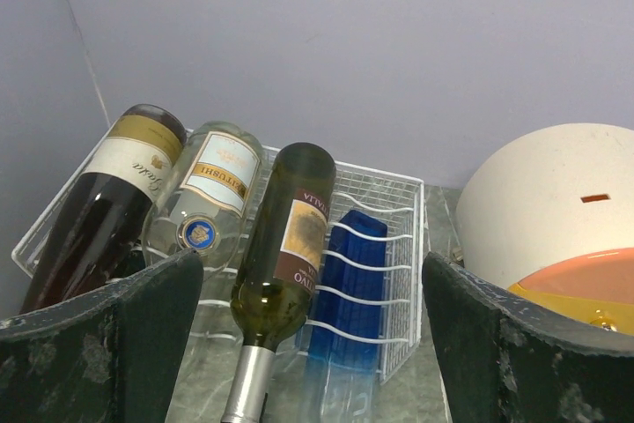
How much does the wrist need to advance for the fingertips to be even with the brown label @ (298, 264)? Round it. Approximately 10 centimeters.
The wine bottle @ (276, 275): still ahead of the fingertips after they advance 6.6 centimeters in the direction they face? yep
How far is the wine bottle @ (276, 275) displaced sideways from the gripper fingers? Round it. My estimate is 4 centimeters left.
